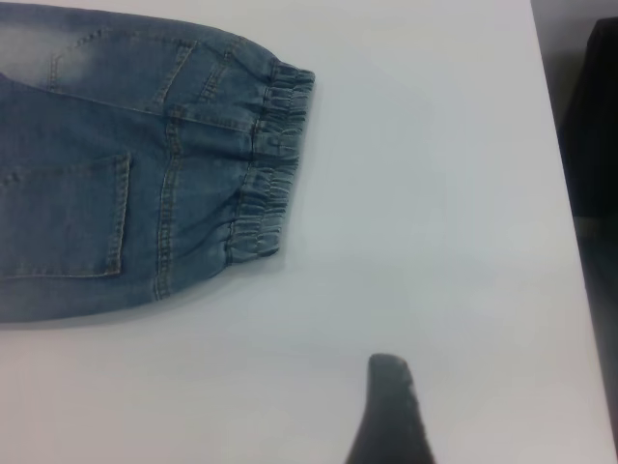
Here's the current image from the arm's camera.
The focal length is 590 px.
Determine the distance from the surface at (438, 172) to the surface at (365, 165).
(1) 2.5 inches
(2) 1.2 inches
1
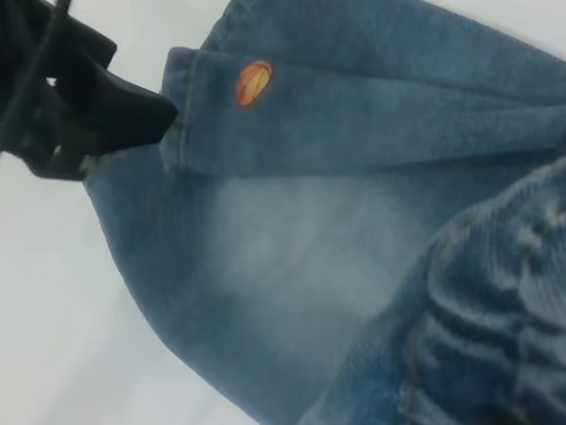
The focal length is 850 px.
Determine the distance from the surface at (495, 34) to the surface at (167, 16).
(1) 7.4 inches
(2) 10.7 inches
2
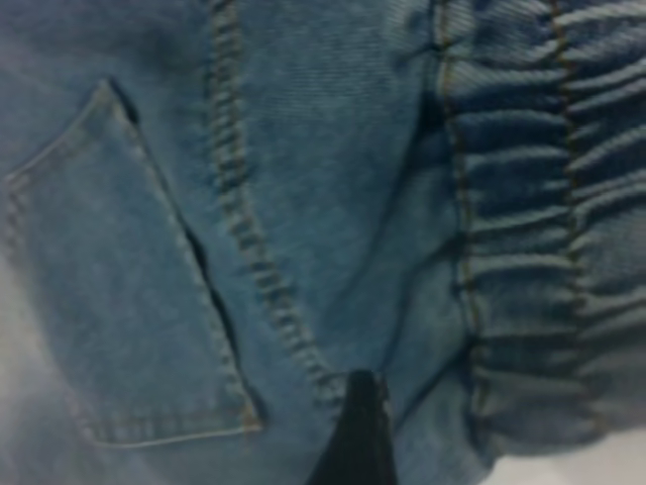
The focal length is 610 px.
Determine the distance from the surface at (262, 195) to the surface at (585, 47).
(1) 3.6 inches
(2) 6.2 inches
1
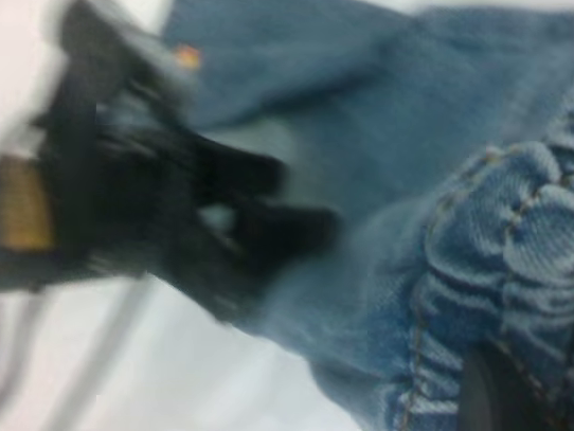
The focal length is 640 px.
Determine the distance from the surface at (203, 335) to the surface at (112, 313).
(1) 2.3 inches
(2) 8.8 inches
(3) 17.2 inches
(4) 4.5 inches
4
